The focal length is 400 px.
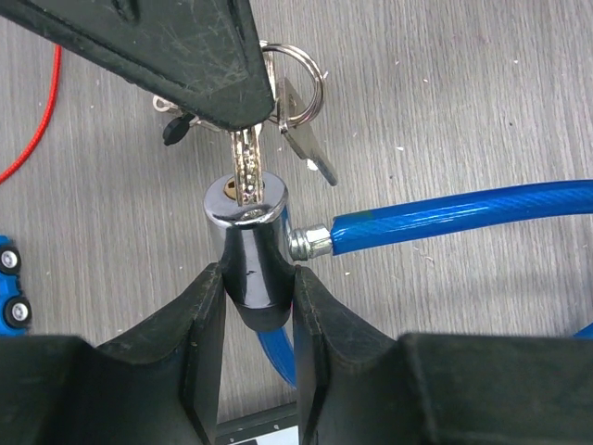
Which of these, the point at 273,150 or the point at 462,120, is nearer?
the point at 462,120

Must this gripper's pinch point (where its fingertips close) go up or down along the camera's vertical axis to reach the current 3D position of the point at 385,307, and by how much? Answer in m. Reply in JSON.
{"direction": "down", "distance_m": 0.040}

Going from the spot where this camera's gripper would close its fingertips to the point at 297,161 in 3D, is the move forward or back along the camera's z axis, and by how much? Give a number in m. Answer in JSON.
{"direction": "forward", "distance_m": 0.152}

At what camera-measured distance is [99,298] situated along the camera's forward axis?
0.330 metres

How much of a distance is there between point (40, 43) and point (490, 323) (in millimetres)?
439

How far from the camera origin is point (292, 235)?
0.124 metres

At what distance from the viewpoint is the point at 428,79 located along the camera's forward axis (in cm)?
28.4

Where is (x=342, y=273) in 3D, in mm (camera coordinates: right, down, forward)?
(32, 36, 291)

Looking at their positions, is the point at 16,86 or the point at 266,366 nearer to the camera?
the point at 266,366

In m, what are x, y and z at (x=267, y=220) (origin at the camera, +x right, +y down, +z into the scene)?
(-0.008, -0.001, 0.105)

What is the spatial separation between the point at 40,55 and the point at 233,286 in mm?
359

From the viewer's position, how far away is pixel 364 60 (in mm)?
293

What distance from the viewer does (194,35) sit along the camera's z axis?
0.265 feet

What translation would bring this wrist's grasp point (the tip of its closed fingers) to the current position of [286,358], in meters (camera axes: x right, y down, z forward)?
(0.011, 0.037, 0.017)

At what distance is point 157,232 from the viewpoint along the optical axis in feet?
1.053

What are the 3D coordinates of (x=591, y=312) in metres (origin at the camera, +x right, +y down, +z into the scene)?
(0.183, 0.056, 0.262)

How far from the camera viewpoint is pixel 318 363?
73 millimetres

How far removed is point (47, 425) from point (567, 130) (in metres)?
0.314

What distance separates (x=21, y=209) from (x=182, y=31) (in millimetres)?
356

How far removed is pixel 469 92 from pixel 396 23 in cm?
7.1

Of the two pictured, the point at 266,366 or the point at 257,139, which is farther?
the point at 266,366

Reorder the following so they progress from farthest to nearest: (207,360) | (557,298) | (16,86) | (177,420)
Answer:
(16,86) → (557,298) → (207,360) → (177,420)

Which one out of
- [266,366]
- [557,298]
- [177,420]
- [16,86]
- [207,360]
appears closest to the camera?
[177,420]

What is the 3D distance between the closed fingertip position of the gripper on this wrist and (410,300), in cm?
16.7

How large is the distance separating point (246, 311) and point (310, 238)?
0.106 feet

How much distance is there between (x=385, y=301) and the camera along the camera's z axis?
28.5 cm

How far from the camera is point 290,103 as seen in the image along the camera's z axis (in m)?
0.104
